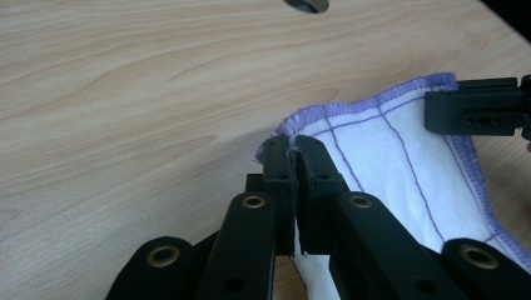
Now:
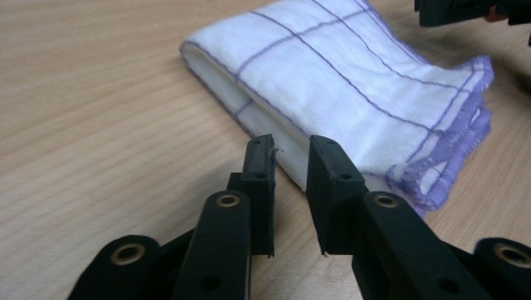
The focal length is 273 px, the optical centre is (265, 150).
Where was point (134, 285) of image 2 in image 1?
on the gripper
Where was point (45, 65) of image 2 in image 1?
out of view
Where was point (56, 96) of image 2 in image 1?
out of view
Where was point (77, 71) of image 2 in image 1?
out of view
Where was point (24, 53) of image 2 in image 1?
out of view
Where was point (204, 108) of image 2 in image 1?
out of view
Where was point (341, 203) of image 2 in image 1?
on the gripper
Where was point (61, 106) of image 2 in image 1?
out of view
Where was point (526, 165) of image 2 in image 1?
out of view
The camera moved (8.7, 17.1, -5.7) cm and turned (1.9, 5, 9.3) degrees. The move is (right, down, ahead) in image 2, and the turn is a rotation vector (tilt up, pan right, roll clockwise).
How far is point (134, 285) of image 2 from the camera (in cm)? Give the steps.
Match in image 1: it moves with the camera, so can't triangulate
Depth by eye ≈ 5.0 cm
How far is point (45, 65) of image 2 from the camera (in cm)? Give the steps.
Match in image 1: out of view, so can't triangulate
Depth by eye ≈ 13.2 cm
